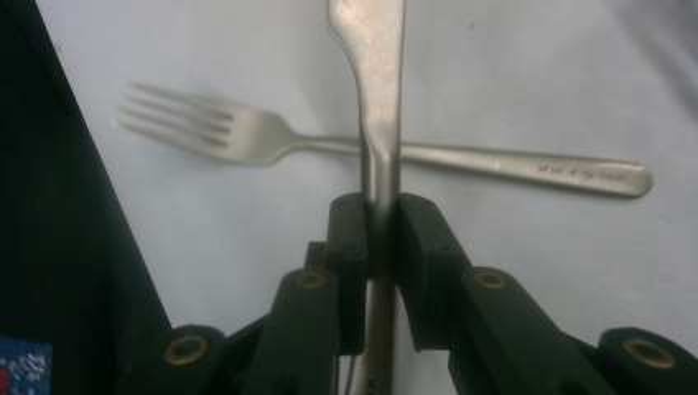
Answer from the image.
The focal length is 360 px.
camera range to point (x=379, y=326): 0.09 meters.
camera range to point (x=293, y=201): 0.15 meters.
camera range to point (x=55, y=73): 0.17 meters.
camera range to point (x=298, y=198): 0.14 meters.
